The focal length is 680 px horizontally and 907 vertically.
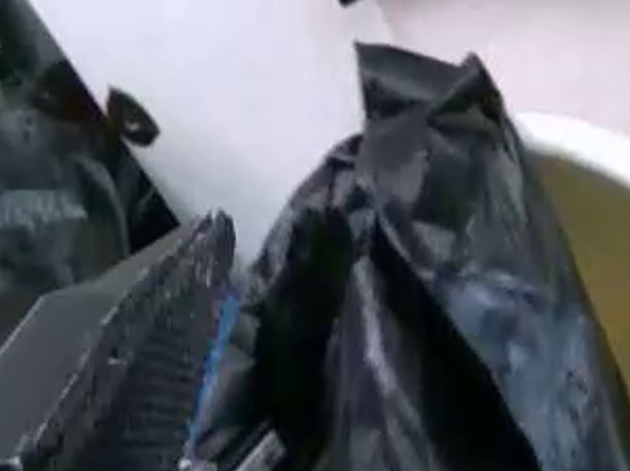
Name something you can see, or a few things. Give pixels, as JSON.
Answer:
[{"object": "garbage bag", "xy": [441, 432]}]

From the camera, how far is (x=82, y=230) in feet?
2.580

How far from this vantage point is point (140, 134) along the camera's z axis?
0.850 metres

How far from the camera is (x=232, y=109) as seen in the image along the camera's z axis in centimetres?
73.8

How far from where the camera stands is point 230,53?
0.683 meters

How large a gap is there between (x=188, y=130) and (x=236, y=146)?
0.061 metres

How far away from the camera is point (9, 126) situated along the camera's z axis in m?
0.830

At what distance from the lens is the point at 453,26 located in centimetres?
53.2

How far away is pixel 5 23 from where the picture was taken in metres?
1.058

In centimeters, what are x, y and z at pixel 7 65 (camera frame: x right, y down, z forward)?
(-43.0, -18.2, 104.6)

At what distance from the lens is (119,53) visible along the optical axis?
30.35 inches

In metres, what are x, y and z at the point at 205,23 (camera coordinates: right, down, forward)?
(-0.101, -0.153, 0.675)

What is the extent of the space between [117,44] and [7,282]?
21.3 centimetres
